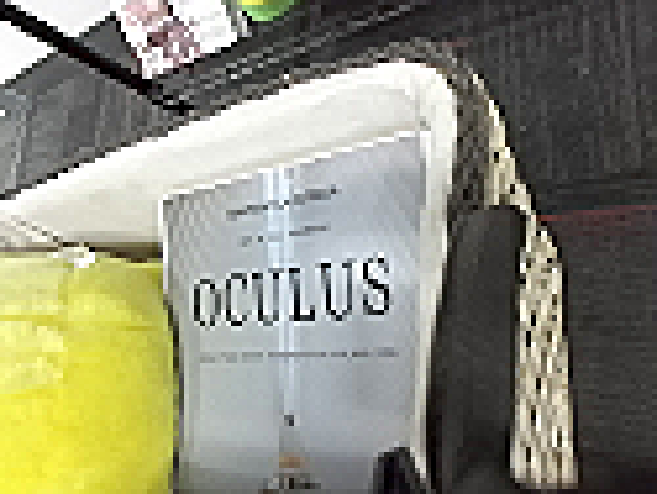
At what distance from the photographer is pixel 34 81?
145.4 cm

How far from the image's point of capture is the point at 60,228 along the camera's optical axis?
0.346 meters

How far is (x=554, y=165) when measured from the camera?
23.14 inches

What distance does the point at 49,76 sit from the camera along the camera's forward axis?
143.4 centimetres

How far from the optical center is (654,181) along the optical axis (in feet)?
1.705

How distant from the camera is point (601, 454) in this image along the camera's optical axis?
1.614 feet

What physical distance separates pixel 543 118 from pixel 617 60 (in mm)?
108

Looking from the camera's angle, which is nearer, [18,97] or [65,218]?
[65,218]

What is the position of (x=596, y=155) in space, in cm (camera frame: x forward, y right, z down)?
(56.2, 33.6, -11.5)

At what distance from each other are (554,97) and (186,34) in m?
0.514

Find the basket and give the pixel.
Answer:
(533, 386)

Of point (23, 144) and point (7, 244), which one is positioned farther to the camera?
point (23, 144)

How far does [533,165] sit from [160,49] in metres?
0.552

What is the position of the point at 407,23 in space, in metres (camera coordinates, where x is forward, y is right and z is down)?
(0.765, 0.133, -0.374)

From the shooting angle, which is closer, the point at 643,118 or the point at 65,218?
the point at 65,218

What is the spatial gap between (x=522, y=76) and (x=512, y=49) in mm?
48

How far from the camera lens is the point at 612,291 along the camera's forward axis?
52.1cm

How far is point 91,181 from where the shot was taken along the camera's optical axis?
1.032ft
